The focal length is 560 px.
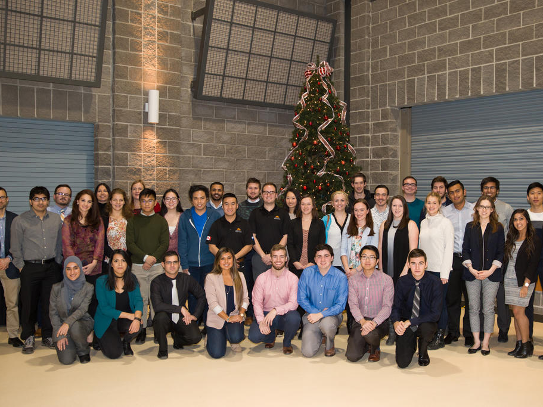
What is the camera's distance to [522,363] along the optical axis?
16.8 feet

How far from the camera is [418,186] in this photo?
27.9 ft

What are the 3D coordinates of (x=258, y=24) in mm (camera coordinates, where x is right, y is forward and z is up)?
(-197, 8519, 2725)

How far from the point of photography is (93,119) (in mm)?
7688

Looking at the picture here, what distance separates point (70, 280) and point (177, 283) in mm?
1008

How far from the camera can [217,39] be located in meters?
8.32

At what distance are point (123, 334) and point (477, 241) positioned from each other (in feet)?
12.0

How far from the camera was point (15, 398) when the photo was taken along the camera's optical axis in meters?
4.28

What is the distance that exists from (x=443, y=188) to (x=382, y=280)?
1652 mm

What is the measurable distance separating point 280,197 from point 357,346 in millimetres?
3337

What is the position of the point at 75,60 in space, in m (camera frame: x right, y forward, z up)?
(-2.54, 7.37, 1.86)

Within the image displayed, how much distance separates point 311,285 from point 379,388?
1.36m

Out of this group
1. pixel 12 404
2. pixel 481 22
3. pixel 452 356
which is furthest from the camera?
pixel 481 22

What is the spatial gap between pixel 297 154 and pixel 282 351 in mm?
3261

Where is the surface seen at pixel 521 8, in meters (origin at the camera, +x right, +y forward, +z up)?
(3.09, 6.83, 2.41)

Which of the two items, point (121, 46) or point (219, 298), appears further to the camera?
point (121, 46)

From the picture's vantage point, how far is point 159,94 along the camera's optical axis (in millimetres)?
8025

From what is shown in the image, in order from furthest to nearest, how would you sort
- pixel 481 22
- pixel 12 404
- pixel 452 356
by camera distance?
1. pixel 481 22
2. pixel 452 356
3. pixel 12 404

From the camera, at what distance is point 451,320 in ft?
19.2

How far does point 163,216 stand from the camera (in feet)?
20.9

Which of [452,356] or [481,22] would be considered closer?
[452,356]

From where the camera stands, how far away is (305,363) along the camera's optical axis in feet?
16.9

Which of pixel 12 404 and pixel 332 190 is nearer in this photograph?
pixel 12 404
